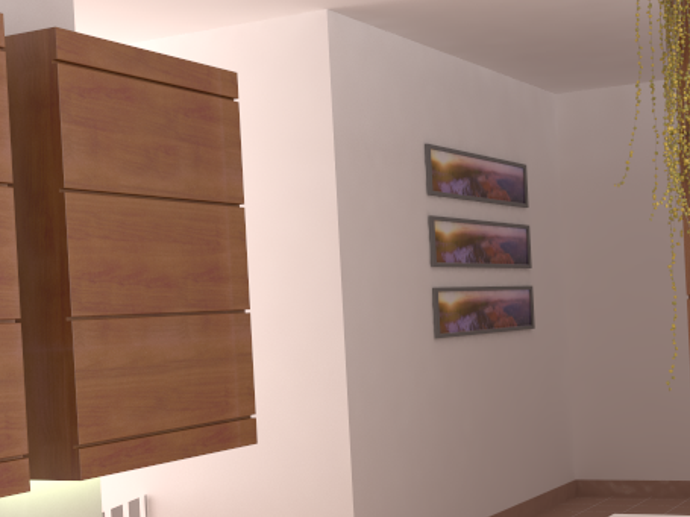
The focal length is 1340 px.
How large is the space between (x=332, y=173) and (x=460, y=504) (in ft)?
6.43

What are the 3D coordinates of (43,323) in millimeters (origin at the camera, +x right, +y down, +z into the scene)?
(-808, 175, 3588)

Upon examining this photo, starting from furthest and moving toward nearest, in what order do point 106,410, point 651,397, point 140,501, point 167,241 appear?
point 651,397 → point 140,501 → point 167,241 → point 106,410

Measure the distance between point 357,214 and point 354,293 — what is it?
0.35 metres

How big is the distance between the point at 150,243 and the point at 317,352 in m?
1.98

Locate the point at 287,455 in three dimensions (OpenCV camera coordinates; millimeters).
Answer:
(-252, 861, 5826)

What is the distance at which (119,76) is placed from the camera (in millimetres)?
3805

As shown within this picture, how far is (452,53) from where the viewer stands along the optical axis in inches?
272

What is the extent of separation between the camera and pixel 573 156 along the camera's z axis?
8359mm

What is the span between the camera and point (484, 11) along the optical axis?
5.98 metres

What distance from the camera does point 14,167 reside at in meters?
3.64

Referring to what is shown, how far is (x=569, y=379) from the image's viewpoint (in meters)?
8.33

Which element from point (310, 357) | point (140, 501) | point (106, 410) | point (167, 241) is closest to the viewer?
point (106, 410)

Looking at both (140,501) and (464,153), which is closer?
(140,501)

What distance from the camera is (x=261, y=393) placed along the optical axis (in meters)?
5.89

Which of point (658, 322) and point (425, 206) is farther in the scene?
point (658, 322)

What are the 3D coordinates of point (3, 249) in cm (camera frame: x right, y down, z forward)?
(-84, -2, 333)

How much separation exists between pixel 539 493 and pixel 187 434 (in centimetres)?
416

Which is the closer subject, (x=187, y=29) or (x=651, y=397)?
(x=187, y=29)

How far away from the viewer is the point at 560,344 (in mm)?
8214

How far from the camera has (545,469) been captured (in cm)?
784

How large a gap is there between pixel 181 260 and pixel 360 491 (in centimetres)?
207

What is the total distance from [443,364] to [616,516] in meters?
4.13
